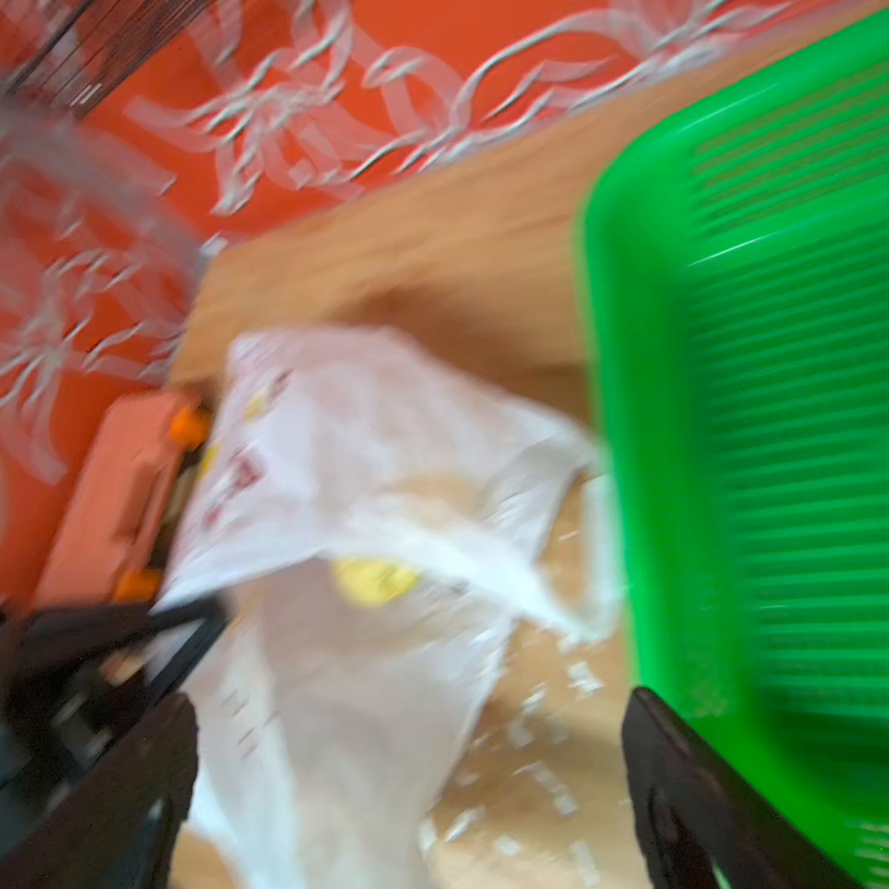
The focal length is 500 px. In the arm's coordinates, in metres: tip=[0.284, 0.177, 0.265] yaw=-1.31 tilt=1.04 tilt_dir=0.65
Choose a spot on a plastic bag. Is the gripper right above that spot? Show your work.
Plastic bag: at (370, 455)
Going straight down, the gripper lands at: (651, 706)
Offset right in the picture ≈ -0.101 m
Offset up in the picture ≈ 0.116 m
Picture right, in the arm's axes = (cos(yaw), sin(yaw)) = (cos(-1.31), sin(-1.31)) = (0.258, -0.966)
Picture up, in the arm's axes = (-sin(yaw), cos(yaw)) = (0.966, 0.258)
Move = offset right × picture right + offset up × picture up = -0.101 × (0.258, -0.966) + 0.116 × (0.966, 0.258) = (0.086, 0.127) m
Goal = tip + move = (0.284, 0.177) + (0.086, 0.127) = (0.370, 0.304) m
Length of the move = √(0.086² + 0.127²) = 0.153 m
Lined up (within 0.02 m)? 0.153 ≥ 0.02, so no
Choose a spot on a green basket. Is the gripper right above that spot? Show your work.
Green basket: at (879, 510)
Going straight down, the gripper lands at: (651, 706)
Offset right in the picture ≈ 0.127 m
Offset up in the picture ≈ 0.086 m
Picture right, in the arm's axes = (cos(yaw), sin(yaw)) = (cos(-1.31), sin(-1.31)) = (0.258, -0.966)
Picture up, in the arm's axes = (-sin(yaw), cos(yaw)) = (0.966, 0.258)
Move = offset right × picture right + offset up × picture up = 0.127 × (0.258, -0.966) + 0.086 × (0.966, 0.258) = (0.116, -0.100) m
Goal = tip + move = (0.284, 0.177) + (0.116, -0.100) = (0.400, 0.077) m
Length of the move = √(0.116² + (-0.100)²) = 0.153 m
Lined up (within 0.02 m)? 0.153 ≥ 0.02, so no
